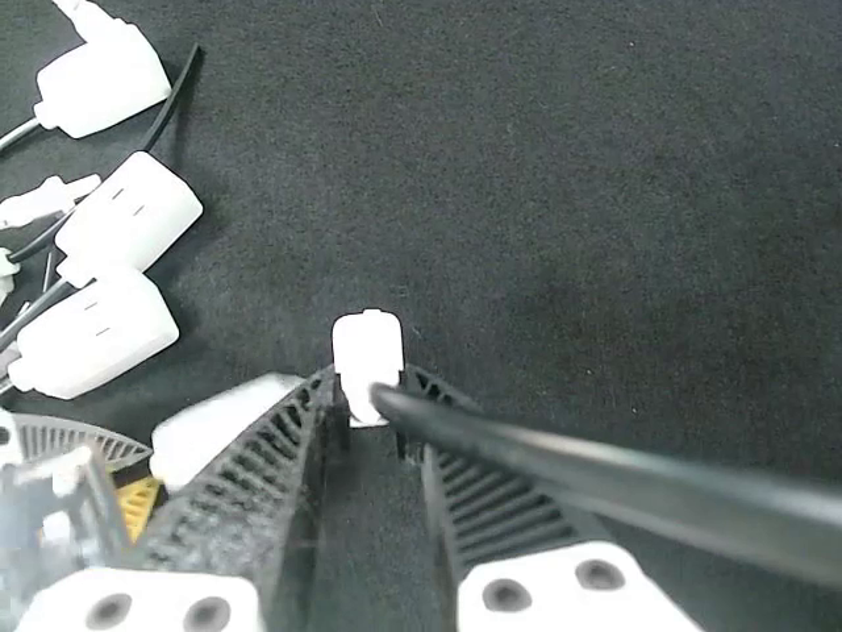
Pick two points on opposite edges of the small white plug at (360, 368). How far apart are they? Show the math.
Real size ≈ 1.6 cm
Opposite edges: (334, 372), (404, 364)
Apparent size = √((404 - 334)² + (372 - 364)²) = 70 px
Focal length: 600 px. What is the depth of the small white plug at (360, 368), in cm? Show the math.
Distance from the camera = focal length · real size / apparent size = 600 · 1.6 / 70 = 13.7 cm
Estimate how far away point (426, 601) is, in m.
0.19
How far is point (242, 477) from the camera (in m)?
0.10
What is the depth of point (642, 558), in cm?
18.7
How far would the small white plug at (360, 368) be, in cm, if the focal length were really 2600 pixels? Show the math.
Distance from the camera = focal length · real size / apparent size = 2600 · 1.6 / 70 = 59.4 cm
